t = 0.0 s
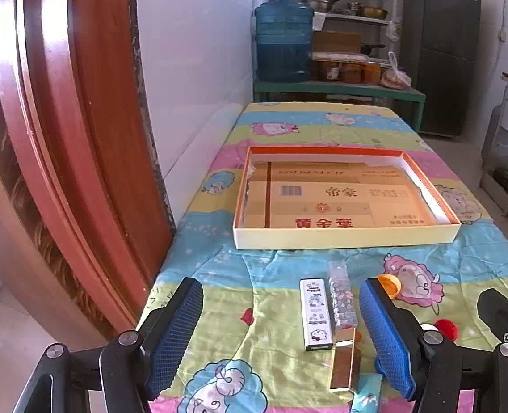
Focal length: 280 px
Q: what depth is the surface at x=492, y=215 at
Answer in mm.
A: 1095 mm.
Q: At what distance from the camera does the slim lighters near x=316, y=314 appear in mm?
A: Depth: 246 mm.
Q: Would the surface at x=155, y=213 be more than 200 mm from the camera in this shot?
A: yes
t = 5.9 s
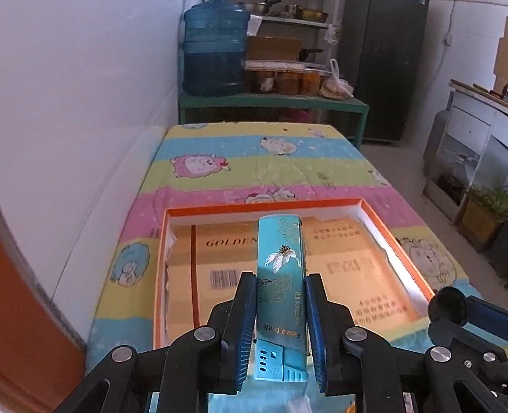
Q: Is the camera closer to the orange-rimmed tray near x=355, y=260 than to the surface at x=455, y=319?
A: no
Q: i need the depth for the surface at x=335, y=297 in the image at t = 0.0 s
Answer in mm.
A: Looks like 251 mm.
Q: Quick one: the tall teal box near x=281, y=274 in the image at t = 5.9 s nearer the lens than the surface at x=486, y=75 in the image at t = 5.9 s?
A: yes
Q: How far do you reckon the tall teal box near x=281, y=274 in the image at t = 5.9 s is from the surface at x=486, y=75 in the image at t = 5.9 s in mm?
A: Somewhere around 2218 mm.
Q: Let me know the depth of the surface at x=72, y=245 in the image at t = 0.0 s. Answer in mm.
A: It's roughly 279 mm from the lens.
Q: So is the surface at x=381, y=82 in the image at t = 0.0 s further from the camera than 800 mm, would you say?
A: yes
